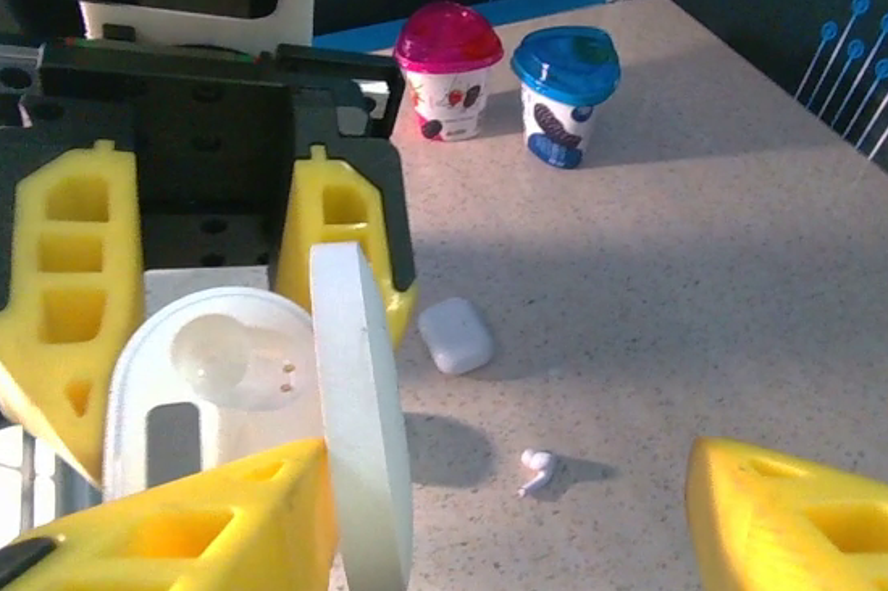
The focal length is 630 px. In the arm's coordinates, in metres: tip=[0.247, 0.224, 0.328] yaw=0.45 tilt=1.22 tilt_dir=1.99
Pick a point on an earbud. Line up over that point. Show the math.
Earbud: at (538, 469)
Where the gripper would land: below the image
Gap right in the image ≈ 0.040 m
Gap up in the image ≈ 0.131 m
Image right, in the arm's axes = (cos(yaw), sin(yaw)) = (cos(0.45), sin(0.45)) = (0.900, 0.435)
Image up, in the arm's axes = (-sin(yaw), cos(yaw)) = (-0.435, 0.900)
Move = gap right × image right + gap up × image up = 0.040 × (0.900, 0.435) + 0.131 × (-0.435, 0.900) = (-0.021, 0.135) m
New position = tip + move = (0.247, 0.224) + (-0.021, 0.135) = (0.226, 0.359) m
Distance to move = √((-0.021)² + 0.135²) = 0.137 m
Lined up already (within 0.02 m)? 0.137 ≥ 0.02, so no
